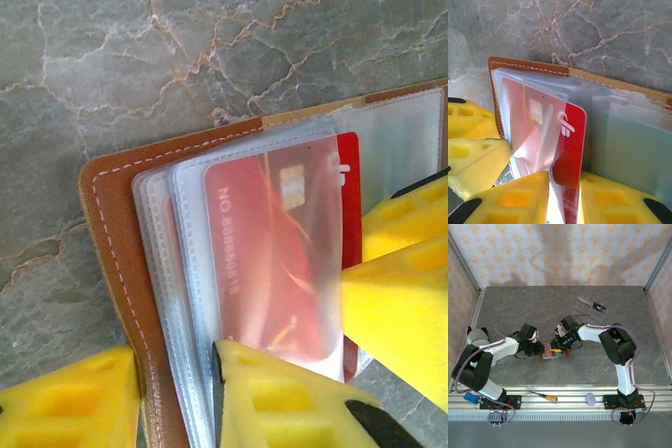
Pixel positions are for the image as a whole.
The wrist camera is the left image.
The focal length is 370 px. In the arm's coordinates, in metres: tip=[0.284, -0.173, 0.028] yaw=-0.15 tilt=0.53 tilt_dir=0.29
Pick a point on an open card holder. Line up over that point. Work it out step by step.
Open card holder: at (109, 233)
Spot straight below the gripper: (181, 360)
Error right in the picture ≈ -0.014 m
Error up in the picture ≈ 0.034 m
Picture right, in the arm's axes = (cos(yaw), sin(yaw)) = (cos(-0.15), sin(-0.15)) = (0.989, -0.149)
Picture up, in the arm's axes = (-sin(yaw), cos(yaw)) = (0.149, 0.989)
Move = error right · picture right + error up · picture up = -0.014 · (0.989, -0.149) + 0.034 · (0.149, 0.989) = (-0.009, 0.036) m
Target = tip + move = (0.284, -0.173) + (-0.009, 0.036) = (0.275, -0.137) m
Distance to move = √((-0.009)² + 0.036²) = 0.037 m
Already lined up (within 0.02 m)? 0.037 ≥ 0.02, so no
